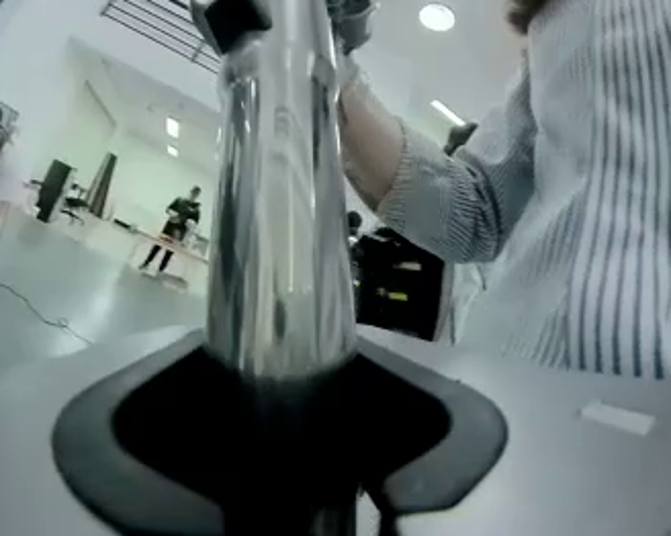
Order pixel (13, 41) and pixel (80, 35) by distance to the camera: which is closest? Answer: pixel (13, 41)
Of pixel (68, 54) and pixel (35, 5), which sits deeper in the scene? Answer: pixel (68, 54)
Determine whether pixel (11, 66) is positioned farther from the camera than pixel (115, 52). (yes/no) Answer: no
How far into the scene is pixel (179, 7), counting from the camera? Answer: roughly 3.03 m
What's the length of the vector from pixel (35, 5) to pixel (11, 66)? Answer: roughly 0.74 m
